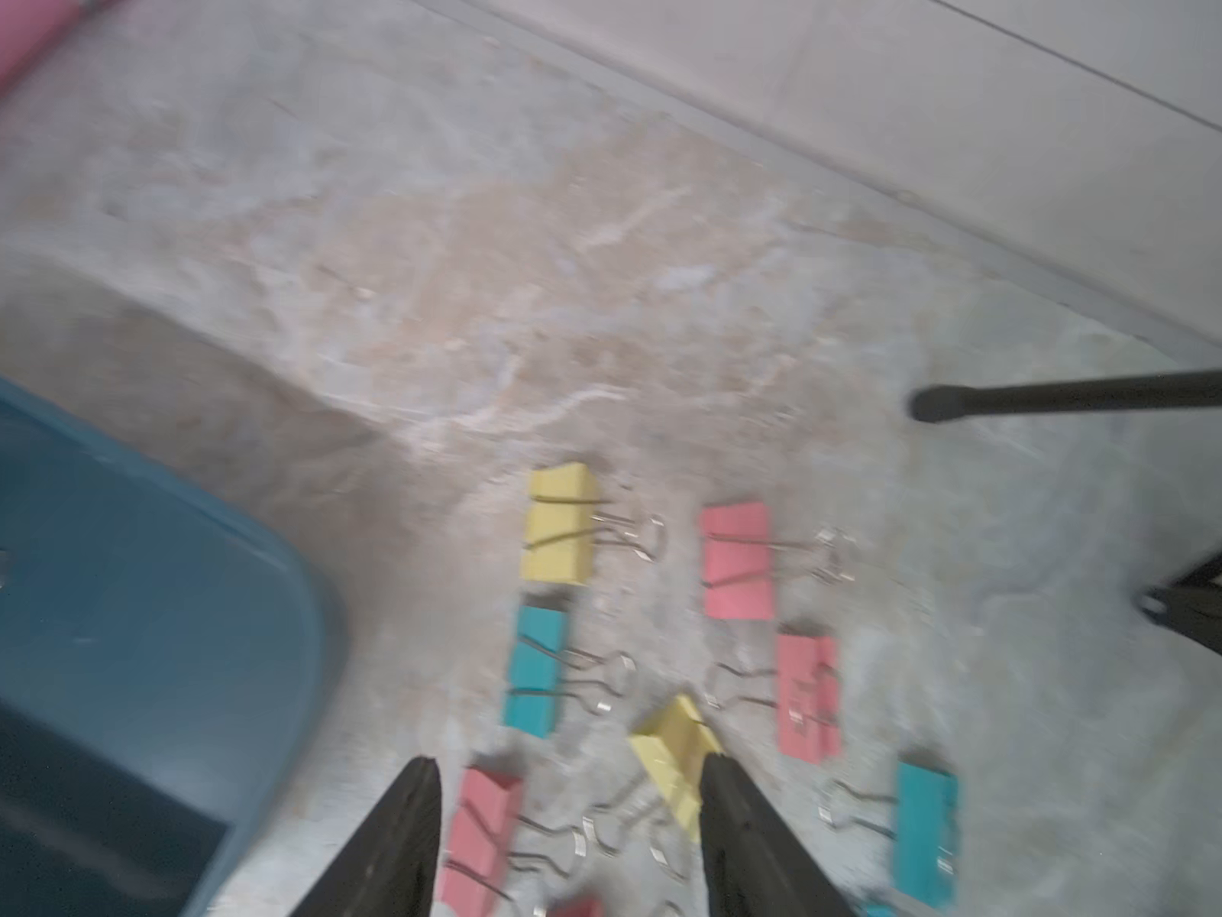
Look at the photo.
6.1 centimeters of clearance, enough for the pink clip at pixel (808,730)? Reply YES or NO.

YES

